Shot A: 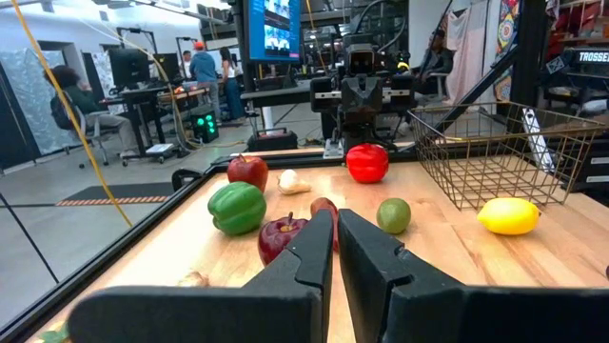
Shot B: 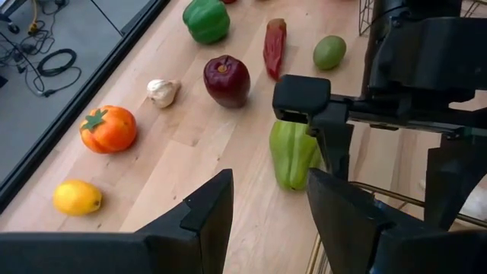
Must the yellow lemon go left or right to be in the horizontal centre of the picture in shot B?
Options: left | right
right
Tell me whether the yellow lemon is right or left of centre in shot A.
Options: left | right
right
